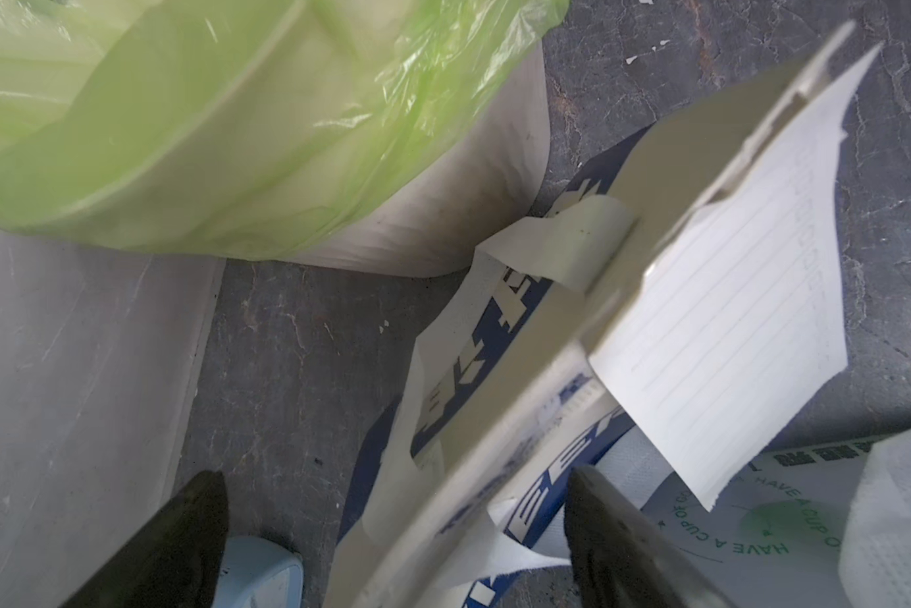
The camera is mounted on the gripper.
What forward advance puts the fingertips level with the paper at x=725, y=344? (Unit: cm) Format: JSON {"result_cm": 3}
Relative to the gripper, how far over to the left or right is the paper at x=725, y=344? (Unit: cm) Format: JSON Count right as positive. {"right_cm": 8}
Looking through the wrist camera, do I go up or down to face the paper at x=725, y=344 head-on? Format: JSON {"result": "up"}
